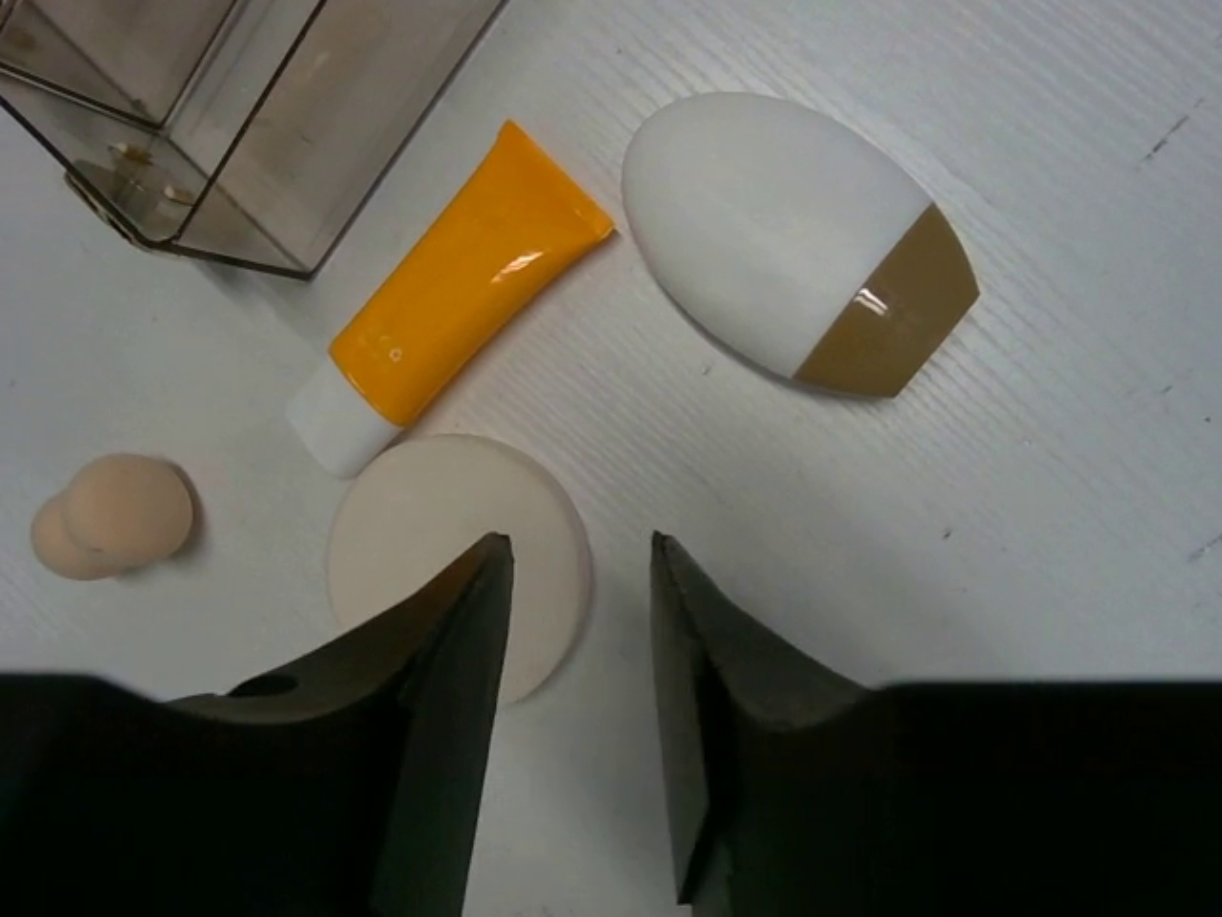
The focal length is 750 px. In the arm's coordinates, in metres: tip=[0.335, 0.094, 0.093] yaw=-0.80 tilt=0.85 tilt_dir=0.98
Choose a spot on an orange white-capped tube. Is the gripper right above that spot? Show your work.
Orange white-capped tube: pixel (459, 287)
Going straight down, the gripper lands at: (652, 510)
Offset right in the picture ≈ -0.055 m
Offset up in the picture ≈ 0.065 m
Picture right, in the arm's axes = (cos(yaw), sin(yaw)) = (cos(-0.80), sin(-0.80)) = (0.697, -0.717)
Picture up, in the arm's axes = (-sin(yaw), cos(yaw)) = (0.717, 0.697)
Move = offset right × picture right + offset up × picture up = -0.055 × (0.697, -0.717) + 0.065 × (0.717, 0.697) = (0.008, 0.085) m
Goal = tip + move = (0.335, 0.094) + (0.008, 0.085) = (0.343, 0.179) m
Length of the move = √(0.008² + 0.085²) = 0.085 m
Lined up (within 0.02 m)? 0.085 ≥ 0.02, so no
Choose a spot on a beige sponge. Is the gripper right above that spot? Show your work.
Beige sponge: pixel (115, 512)
Going straight down, the gripper lands at: (652, 510)
Offset right in the picture ≈ -0.170 m
Offset up in the picture ≈ -0.005 m
Picture right, in the arm's axes = (cos(yaw), sin(yaw)) = (cos(-0.80), sin(-0.80)) = (0.697, -0.717)
Picture up, in the arm's axes = (-sin(yaw), cos(yaw)) = (0.717, 0.697)
Move = offset right × picture right + offset up × picture up = -0.170 × (0.697, -0.717) + (-0.005) × (0.717, 0.697) = (-0.122, 0.118) m
Goal = tip + move = (0.335, 0.094) + (-0.122, 0.118) = (0.213, 0.212) m
Length of the move = √((-0.122)² + 0.118²) = 0.170 m
Lined up (within 0.02 m)? 0.170 ≥ 0.02, so no
